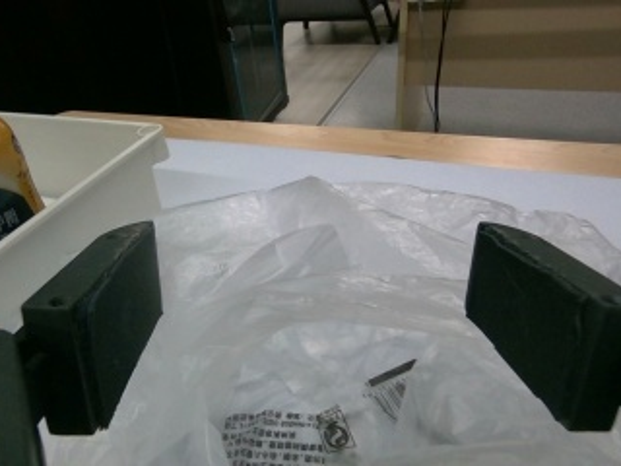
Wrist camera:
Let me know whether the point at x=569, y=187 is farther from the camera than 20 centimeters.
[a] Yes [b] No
[a]
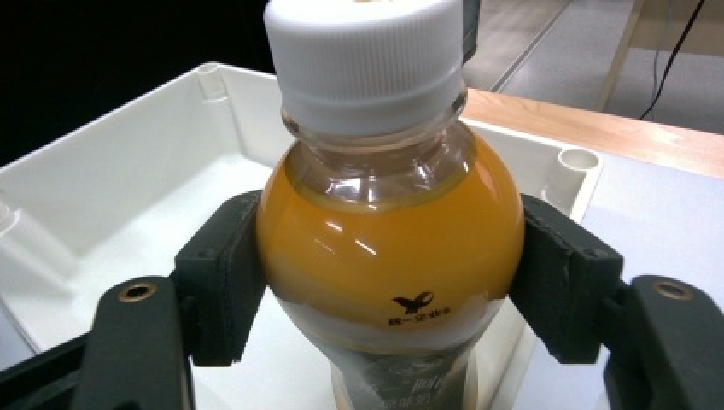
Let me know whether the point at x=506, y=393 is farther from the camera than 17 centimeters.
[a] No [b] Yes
[a]
